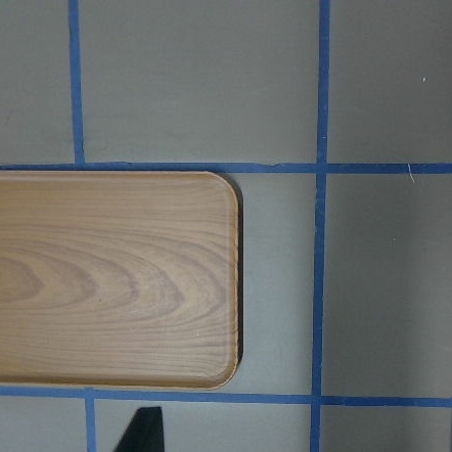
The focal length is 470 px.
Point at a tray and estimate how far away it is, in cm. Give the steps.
Location: (86, 278)
Endpoints: (87, 384), (88, 172)
Apparent size = √((88 − 87)² + (384 − 172)²) = 212 px
Real size ≈ 22.5 cm
Depth = focal length × real size / apparent size = 470 × 22.5 / 212 = 49.9 cm
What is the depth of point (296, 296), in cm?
48.6
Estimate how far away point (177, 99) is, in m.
0.466
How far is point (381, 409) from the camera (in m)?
0.497
